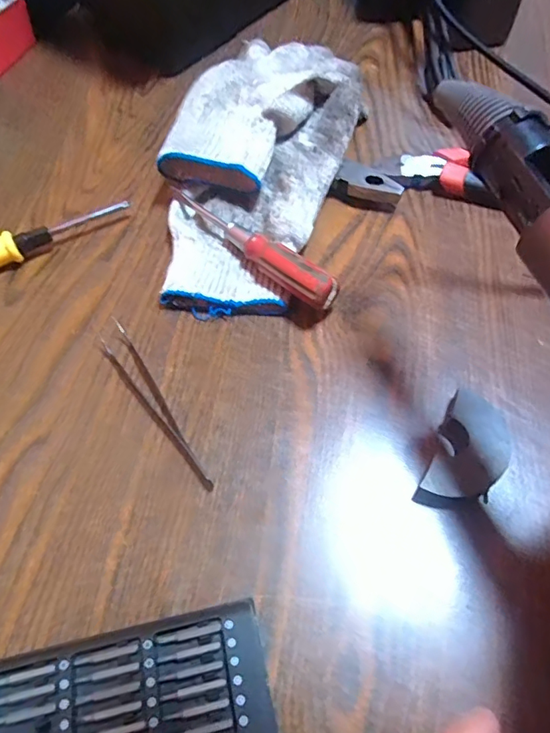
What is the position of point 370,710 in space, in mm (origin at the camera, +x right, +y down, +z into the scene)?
(40, 146, 212)

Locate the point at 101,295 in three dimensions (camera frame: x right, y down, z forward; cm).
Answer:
(-11.2, -4.6, 32.3)

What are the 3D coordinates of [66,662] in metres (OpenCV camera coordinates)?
(-0.088, 0.125, 0.210)

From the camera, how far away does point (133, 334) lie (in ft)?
1.009

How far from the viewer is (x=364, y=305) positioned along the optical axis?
0.316 meters

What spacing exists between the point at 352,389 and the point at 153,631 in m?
0.157

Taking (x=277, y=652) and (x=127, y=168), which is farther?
(x=127, y=168)

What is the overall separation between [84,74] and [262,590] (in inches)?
17.53

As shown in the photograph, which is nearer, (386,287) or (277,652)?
(277,652)

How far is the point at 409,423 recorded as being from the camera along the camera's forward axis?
0.277 metres

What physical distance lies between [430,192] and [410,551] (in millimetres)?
250

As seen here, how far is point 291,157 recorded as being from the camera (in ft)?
1.111

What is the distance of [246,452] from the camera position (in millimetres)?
269

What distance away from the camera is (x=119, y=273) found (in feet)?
1.092

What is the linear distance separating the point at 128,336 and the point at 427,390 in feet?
0.593

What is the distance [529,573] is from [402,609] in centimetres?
6.5

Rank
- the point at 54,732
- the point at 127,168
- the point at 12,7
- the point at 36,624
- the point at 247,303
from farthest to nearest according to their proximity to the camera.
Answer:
the point at 12,7
the point at 127,168
the point at 247,303
the point at 36,624
the point at 54,732

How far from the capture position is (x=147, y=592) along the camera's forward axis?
236mm

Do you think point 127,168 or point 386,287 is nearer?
point 386,287

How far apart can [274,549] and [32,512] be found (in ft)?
0.407

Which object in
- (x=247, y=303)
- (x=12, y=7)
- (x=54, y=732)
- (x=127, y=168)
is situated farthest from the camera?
(x=12, y=7)

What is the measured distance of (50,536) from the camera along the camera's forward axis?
9.81 inches

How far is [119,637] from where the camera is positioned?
0.214 meters
